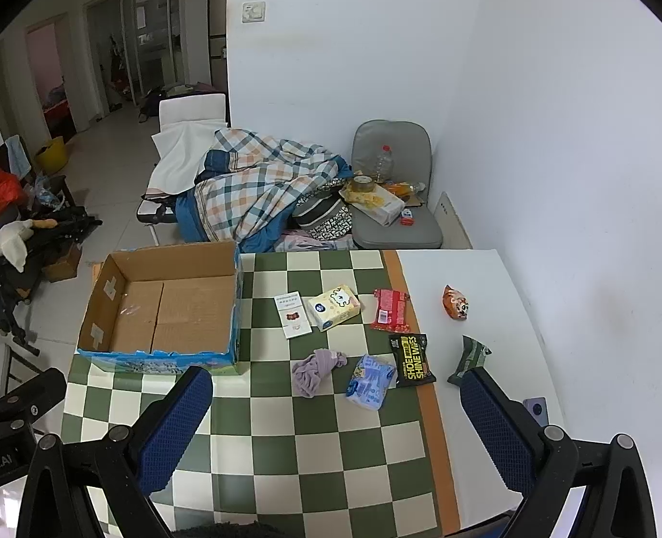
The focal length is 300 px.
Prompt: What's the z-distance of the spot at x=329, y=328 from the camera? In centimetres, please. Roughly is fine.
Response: 62 centimetres

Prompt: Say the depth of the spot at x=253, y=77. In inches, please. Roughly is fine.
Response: 41 inches

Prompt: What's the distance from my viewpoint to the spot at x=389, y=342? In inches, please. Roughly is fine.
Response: 24 inches

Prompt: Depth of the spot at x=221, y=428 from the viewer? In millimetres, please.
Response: 464 millimetres

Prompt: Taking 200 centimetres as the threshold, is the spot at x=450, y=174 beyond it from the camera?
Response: No

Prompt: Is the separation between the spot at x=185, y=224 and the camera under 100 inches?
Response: Yes

